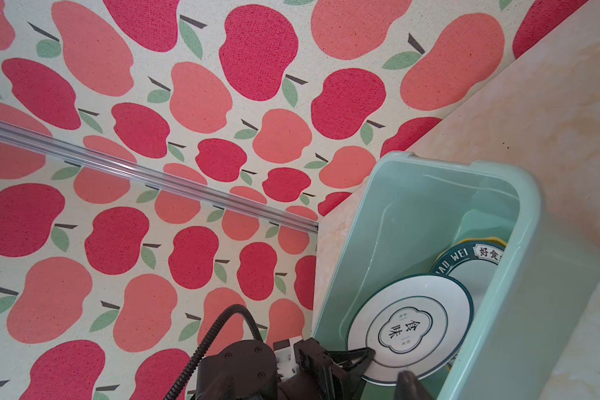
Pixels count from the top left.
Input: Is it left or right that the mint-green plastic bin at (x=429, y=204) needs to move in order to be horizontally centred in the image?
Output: left
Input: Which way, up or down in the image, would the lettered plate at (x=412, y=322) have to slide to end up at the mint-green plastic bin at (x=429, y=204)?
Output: up
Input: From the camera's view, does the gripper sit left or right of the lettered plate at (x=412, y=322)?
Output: left
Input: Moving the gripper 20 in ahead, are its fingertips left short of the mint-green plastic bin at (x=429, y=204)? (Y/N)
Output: N.
